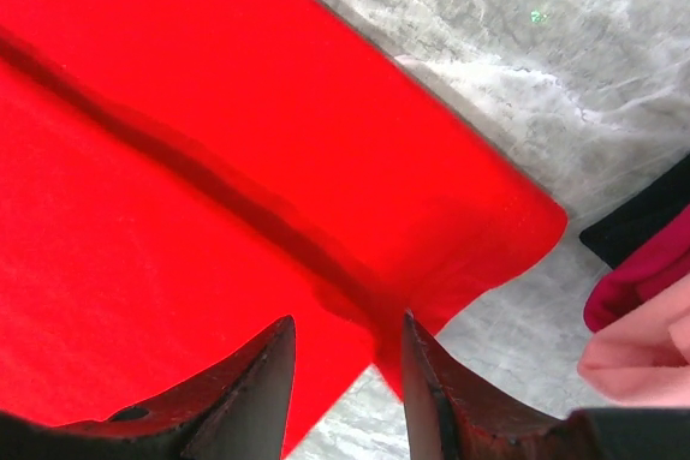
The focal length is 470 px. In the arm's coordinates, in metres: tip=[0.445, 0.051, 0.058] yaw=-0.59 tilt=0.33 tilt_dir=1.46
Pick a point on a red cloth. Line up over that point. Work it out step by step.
Red cloth: pixel (204, 163)
Spot straight below the gripper: (365, 263)
Gap right in the picture ≈ -0.059 m
Gap up in the picture ≈ 0.036 m
Picture right, in the arm's axes = (cos(yaw), sin(yaw)) = (cos(-0.59), sin(-0.59)) = (0.831, -0.556)
Picture up, in the arm's axes = (-sin(yaw), cos(yaw)) = (0.556, 0.831)
Move = gap right × picture right + gap up × picture up = -0.059 × (0.831, -0.556) + 0.036 × (0.556, 0.831) = (-0.029, 0.063) m
Goal = tip + move = (0.445, 0.051) + (-0.029, 0.063) = (0.416, 0.114) m
Length of the move = √((-0.029)² + 0.063²) = 0.069 m
Lined up already (within 0.02 m)? 0.069 ≥ 0.02, so no
